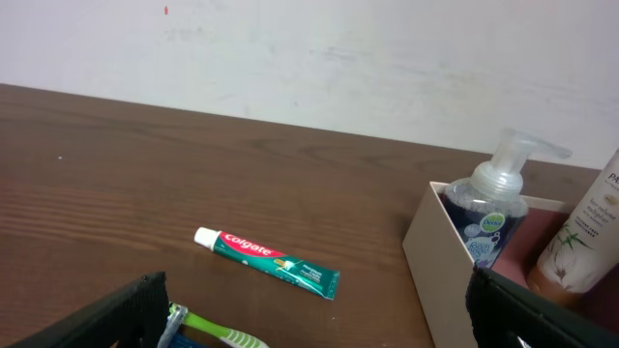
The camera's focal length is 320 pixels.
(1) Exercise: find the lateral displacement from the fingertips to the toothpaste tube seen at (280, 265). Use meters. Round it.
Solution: 0.03 m to the left
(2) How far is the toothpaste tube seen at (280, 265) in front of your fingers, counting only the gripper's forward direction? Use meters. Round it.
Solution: 0.16 m
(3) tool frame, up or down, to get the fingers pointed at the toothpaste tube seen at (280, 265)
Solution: down
